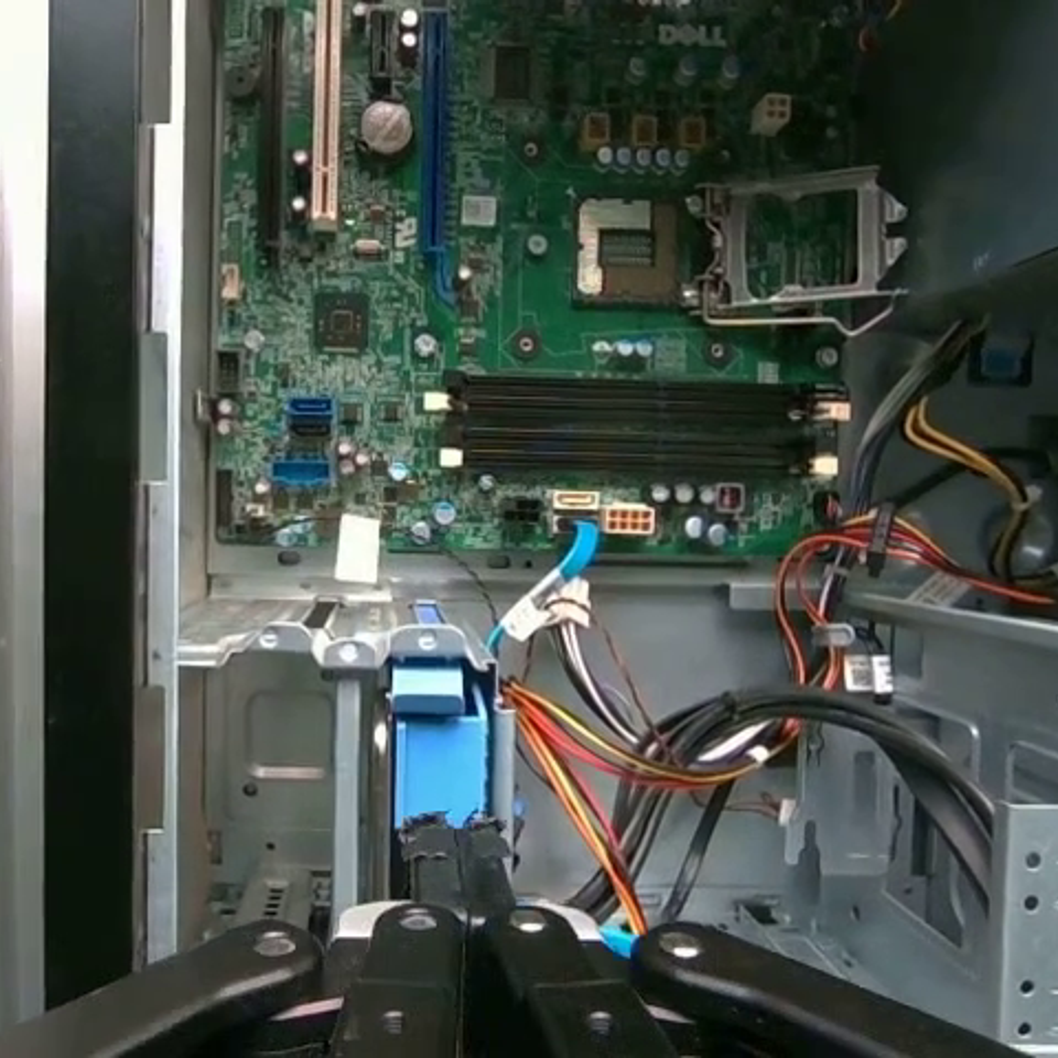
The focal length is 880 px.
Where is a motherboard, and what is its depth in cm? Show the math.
Pixel: (545, 265)
Edges: (219, 264), (875, 283)
Span in pixels = √((875 - 219)² + (283 - 264)²) = 656 px
Physical span ≈ 24.4 cm
Distance = focal length × physical span / span in pixels = 880 × 24.4 / 656 = 32.7 cm
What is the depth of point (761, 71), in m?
0.333
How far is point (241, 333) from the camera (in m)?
0.336
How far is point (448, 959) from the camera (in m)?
0.100
